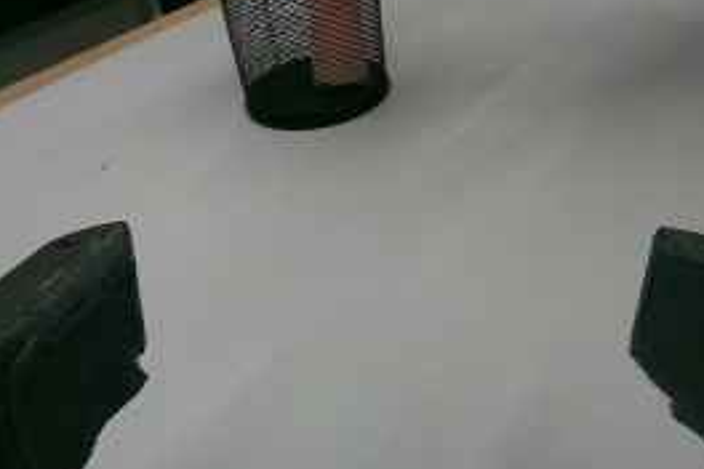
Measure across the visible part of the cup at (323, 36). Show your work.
Real span ≈ 7.9 cm
Opposite edges: (233, 46), (382, 31)
Span in the image = √((382 - 233)² + (46 - 31)²) = 150 px
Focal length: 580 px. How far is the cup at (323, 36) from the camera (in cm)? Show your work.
Distance = focal length × real span / span in the image = 580 × 7.9 / 150 = 30.5 cm
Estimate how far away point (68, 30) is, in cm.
163.8
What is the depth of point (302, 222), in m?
0.247
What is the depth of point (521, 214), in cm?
23.1
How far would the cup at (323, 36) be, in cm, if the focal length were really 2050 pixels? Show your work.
Distance = focal length × real span / span in the image = 2050 × 7.9 / 150 = 108.0 cm
